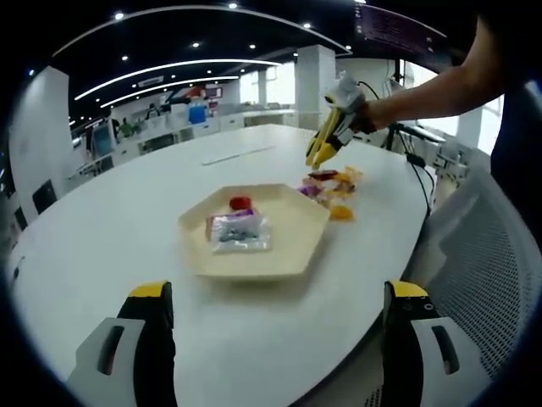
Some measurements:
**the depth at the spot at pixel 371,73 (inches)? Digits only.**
127.1

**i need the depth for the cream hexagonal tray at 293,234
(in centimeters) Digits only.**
25.6

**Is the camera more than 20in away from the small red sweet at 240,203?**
Nope.

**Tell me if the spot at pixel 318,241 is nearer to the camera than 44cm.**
Yep.

